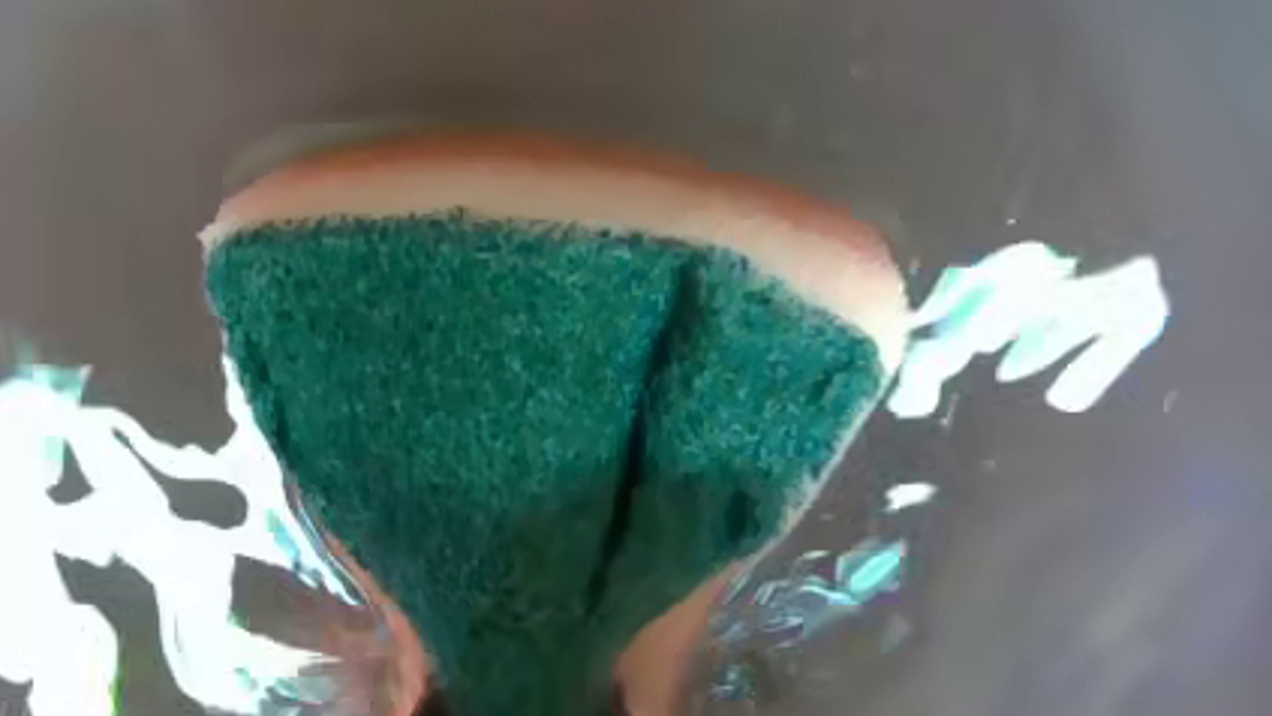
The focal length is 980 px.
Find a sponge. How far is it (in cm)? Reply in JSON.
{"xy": [563, 335], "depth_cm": 7.9}
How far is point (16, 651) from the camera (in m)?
0.102
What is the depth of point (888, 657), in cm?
10.1
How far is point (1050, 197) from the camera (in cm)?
8.8
